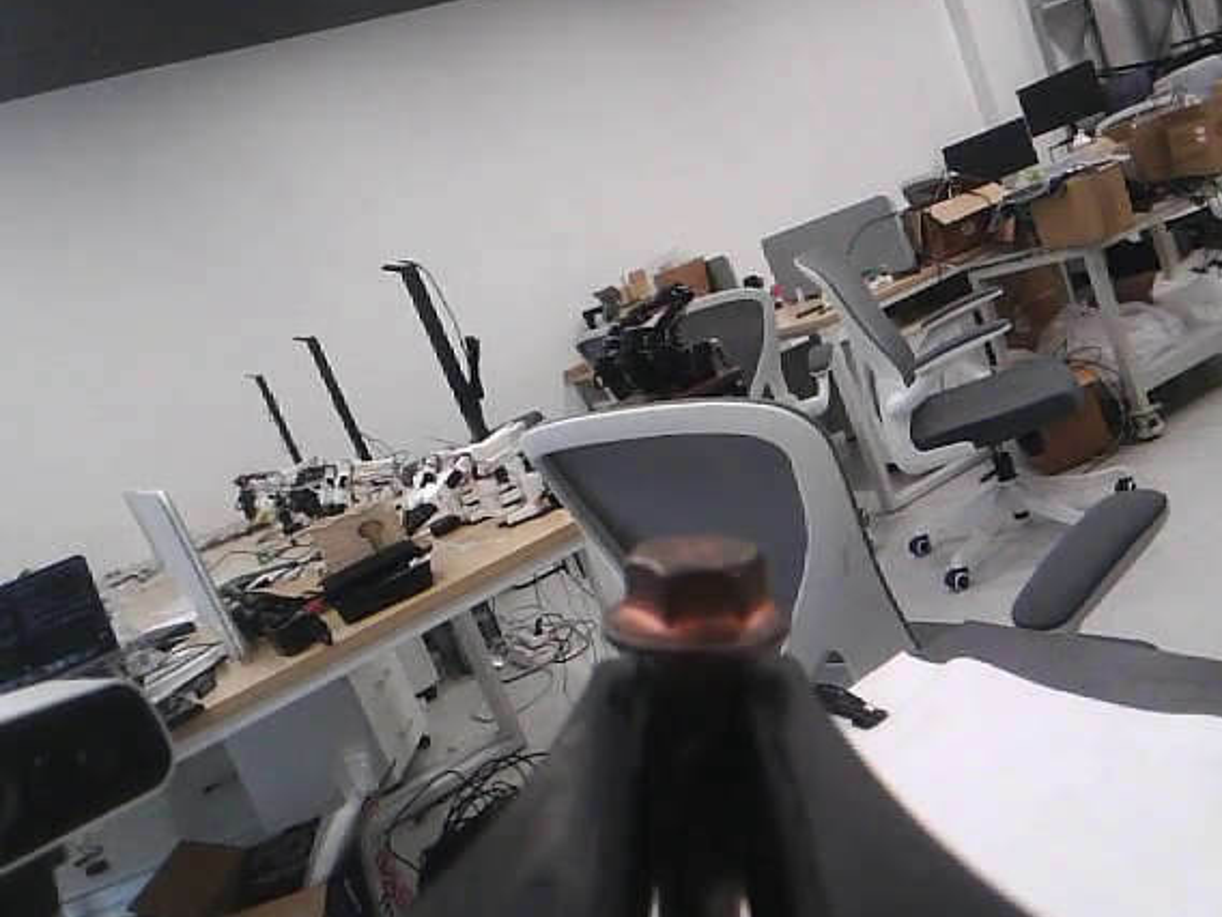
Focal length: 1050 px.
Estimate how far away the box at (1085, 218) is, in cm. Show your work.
Real span ≈ 19.8 cm
Opposite edges: (1072, 179), (1093, 243)
Span in the image = √((1093 - 1072)² + (243 - 179)²) = 67 px
Depth = focal length × real span / span in the image = 1050 × 19.8 / 67 = 310.3 cm
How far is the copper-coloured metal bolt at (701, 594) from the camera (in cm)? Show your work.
Real span ≈ 1.5 cm
Opposite edges: (627, 592), (769, 596)
Span in the image = √((769 - 627)² + (596 - 592)²) = 142 px
Depth = focal length × real span / span in the image = 1050 × 1.5 / 142 = 11.1 cm
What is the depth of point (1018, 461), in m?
3.056
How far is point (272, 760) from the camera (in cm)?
283.8
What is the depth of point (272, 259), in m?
4.333
